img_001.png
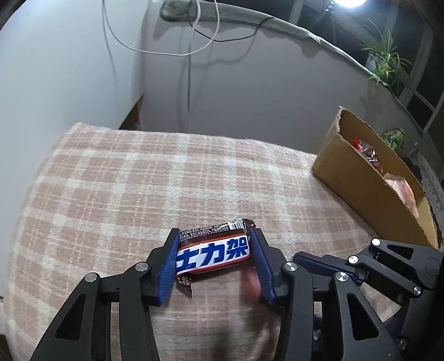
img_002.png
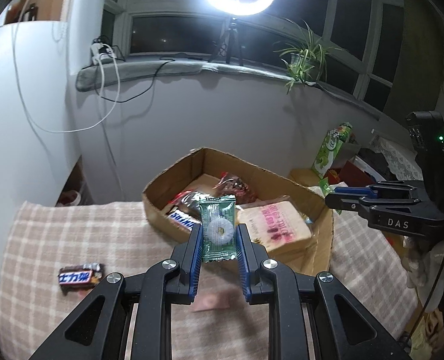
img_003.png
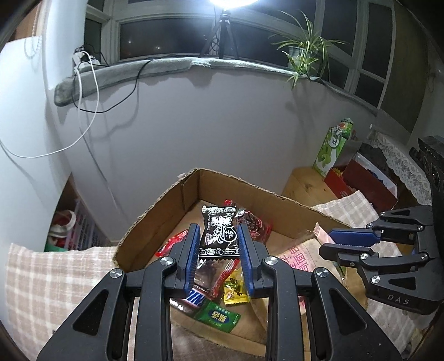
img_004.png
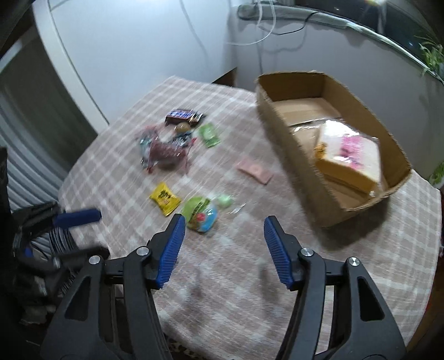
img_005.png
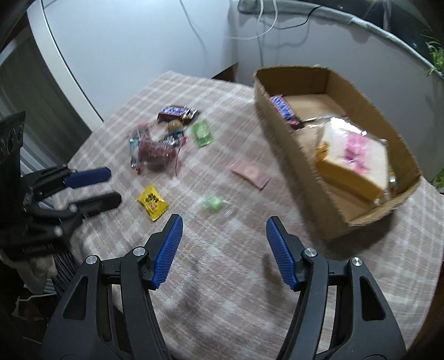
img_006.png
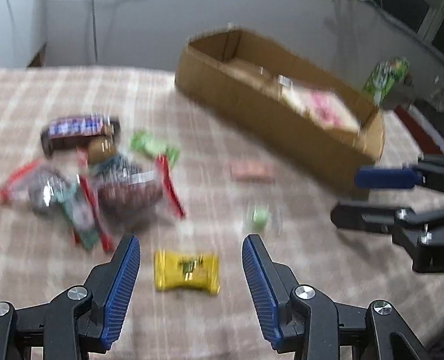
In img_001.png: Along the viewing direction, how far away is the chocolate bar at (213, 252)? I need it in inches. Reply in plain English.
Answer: Along the camera's viewing axis, the chocolate bar at (213, 252) is 3.8 inches out.
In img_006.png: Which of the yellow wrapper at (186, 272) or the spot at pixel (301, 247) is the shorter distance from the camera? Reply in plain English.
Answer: Weighing the yellow wrapper at (186, 272) against the spot at pixel (301, 247) for camera distance, the nearer is the yellow wrapper at (186, 272).
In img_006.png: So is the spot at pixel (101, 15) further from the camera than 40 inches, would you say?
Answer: no
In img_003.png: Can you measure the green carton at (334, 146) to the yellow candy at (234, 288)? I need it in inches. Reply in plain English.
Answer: The green carton at (334, 146) and the yellow candy at (234, 288) sit about 30.6 inches from each other.
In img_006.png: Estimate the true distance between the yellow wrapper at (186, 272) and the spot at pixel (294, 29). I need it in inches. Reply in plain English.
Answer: The straight-line distance between the yellow wrapper at (186, 272) and the spot at pixel (294, 29) is 30.3 inches.
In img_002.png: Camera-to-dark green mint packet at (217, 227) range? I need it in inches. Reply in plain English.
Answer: Measured from the camera, the dark green mint packet at (217, 227) is 4.6 inches away.
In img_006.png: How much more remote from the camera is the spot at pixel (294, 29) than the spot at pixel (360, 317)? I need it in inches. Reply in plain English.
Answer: The front-to-back separation from the spot at pixel (360, 317) back to the spot at pixel (294, 29) is 24.8 inches.
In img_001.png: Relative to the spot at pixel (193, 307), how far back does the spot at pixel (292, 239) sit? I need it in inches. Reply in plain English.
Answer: Relative to the spot at pixel (193, 307), the spot at pixel (292, 239) is further back by 1.7 inches.
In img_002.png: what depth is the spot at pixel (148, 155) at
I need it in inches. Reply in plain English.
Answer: The camera is separated from the spot at pixel (148, 155) by 25.7 inches.
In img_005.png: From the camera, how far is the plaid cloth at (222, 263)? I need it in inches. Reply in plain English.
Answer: The plaid cloth at (222, 263) has a depth from the camera of 6.2 inches.
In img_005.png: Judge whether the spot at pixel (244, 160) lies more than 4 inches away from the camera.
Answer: yes
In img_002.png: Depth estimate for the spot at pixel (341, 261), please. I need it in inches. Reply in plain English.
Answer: Relative to the camera, the spot at pixel (341, 261) sits at a depth of 9.9 inches.
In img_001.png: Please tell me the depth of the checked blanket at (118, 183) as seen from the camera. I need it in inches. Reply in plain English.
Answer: The distance from the camera to the checked blanket at (118, 183) is 5.3 inches.
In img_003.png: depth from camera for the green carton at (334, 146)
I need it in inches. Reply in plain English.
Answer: Relative to the camera, the green carton at (334, 146) sits at a depth of 25.7 inches.
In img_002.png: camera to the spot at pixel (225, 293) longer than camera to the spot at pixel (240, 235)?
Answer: yes
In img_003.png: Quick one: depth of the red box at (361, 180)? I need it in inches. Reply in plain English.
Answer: The z-distance from the camera to the red box at (361, 180) is 21.8 inches.
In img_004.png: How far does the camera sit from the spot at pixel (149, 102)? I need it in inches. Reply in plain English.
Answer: The spot at pixel (149, 102) appears at a camera distance of 14.8 inches.
